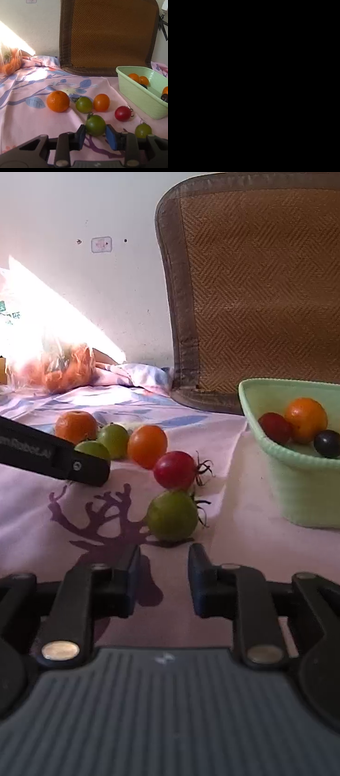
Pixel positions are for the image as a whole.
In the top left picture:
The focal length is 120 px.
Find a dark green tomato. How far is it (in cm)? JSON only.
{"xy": [95, 125], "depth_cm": 14.4}
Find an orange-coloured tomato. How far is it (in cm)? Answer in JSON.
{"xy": [101, 102], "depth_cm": 19.8}
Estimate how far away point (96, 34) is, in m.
0.34
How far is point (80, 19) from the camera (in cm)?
30.1
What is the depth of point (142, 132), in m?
0.16
